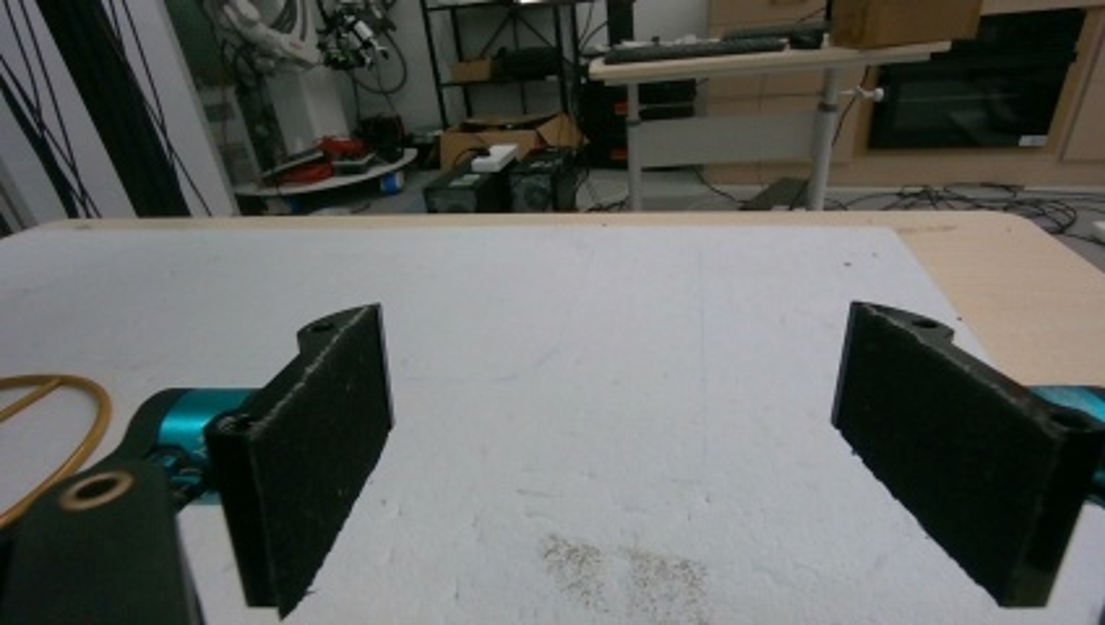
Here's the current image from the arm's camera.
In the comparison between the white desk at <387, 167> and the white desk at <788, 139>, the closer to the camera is the white desk at <788, 139>.
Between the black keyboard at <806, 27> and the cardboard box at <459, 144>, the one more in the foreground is the black keyboard.
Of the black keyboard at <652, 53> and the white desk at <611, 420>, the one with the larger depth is the black keyboard.
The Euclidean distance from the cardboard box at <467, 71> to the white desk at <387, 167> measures 683 millimetres.
